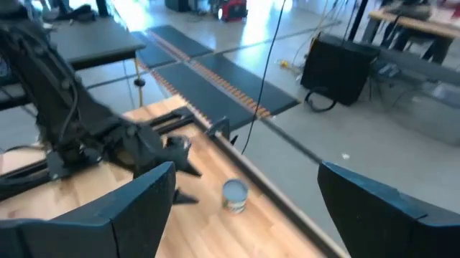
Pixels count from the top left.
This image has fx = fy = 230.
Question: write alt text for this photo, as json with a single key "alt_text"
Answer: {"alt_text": "view between two dark gripper jaws of a wooden table with a small metallic can and a black robot arm, in a workshop-like room"}

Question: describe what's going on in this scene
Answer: a camera looks out between two dark gripper jaws at a light wooden table with a small silvery cylinder, like a can, standing on it. a black robot arm reaches in from the left. behind the table there's a pale floor with dark mats, a black boxy object and some other tables, all a bit blurry.

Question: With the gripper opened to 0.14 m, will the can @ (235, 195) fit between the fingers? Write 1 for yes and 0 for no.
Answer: 1

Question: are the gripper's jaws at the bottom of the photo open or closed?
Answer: they're open, with a wide gap between them.

